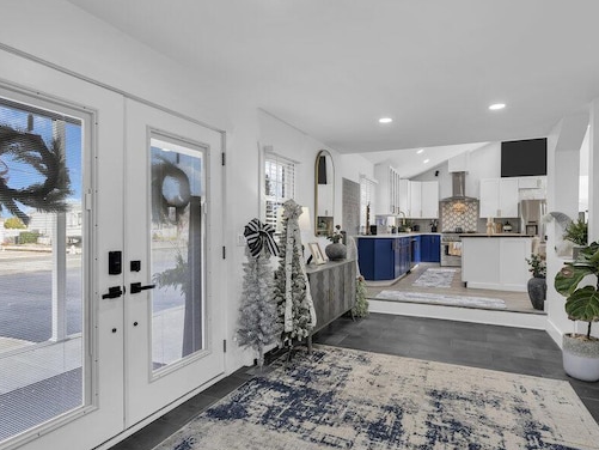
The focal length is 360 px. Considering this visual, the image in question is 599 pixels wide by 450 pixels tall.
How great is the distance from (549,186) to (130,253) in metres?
4.64

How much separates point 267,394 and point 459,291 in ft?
16.0

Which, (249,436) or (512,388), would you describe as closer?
(249,436)

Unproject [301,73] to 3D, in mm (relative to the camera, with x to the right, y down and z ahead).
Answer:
(23, -1205, 2922)

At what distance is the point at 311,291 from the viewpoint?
382 centimetres

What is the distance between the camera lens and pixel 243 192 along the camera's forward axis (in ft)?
11.2

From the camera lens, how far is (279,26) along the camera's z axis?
2.25 m

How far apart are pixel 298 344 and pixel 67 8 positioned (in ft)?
11.0

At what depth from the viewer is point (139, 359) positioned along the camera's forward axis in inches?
95.8

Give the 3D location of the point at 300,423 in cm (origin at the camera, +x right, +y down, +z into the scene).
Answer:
(1, 132, 242)

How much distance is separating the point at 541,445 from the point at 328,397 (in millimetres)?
1392

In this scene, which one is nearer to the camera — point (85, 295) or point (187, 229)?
point (85, 295)

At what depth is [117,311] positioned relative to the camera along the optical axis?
2.31 m

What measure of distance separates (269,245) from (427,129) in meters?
2.63

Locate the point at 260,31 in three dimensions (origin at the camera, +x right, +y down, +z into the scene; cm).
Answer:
(-24, -121, 232)

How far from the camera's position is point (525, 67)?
9.05 ft

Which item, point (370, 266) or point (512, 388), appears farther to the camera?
point (370, 266)

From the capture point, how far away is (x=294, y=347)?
387cm

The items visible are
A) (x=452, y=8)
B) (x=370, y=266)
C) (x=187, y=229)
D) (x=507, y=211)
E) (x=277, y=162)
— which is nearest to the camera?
(x=452, y=8)

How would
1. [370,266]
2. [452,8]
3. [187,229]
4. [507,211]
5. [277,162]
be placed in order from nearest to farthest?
[452,8] < [187,229] < [277,162] < [370,266] < [507,211]

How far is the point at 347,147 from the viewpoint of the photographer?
5603mm

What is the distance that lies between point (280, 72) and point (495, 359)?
3396 mm

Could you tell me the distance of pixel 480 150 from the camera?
9.99m
